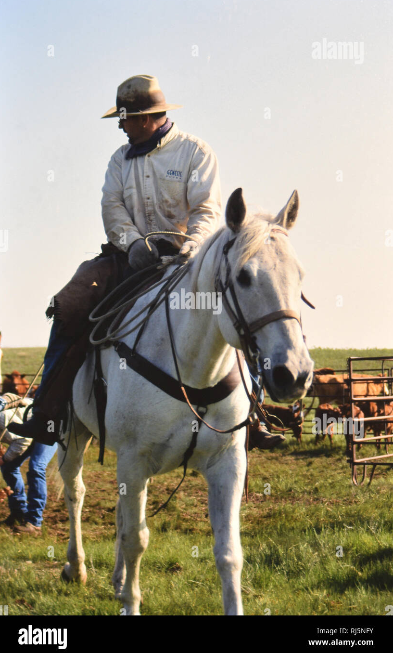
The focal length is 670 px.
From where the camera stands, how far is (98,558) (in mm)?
6120

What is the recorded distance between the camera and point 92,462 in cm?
1356

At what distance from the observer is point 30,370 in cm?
4922

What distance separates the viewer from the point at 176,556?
5.99 meters

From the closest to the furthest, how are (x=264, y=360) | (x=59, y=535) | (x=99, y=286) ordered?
(x=264, y=360)
(x=99, y=286)
(x=59, y=535)

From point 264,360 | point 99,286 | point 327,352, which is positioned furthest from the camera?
point 327,352

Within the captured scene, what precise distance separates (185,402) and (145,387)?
0.26 meters

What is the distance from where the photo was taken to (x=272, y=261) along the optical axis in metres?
3.15

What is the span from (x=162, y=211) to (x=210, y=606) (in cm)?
289

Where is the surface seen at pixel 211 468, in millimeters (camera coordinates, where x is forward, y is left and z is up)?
(4015, -90, -857)

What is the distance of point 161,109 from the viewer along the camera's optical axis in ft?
16.6

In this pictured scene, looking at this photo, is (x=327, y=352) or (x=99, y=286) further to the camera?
(x=327, y=352)

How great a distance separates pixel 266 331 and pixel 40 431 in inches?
102

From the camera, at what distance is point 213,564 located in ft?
18.4

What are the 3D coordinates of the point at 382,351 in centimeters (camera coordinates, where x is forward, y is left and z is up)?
(6578, -1840, -249)

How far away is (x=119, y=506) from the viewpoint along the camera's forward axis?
5540 mm

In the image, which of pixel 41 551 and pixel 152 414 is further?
pixel 41 551

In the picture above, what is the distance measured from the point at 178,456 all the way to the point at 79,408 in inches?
54.5

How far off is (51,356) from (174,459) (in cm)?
162

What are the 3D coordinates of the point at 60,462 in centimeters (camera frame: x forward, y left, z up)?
(584, 119, -119)

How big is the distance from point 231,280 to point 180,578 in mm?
2918

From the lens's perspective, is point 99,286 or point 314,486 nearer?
point 99,286

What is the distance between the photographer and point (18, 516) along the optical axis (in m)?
8.13
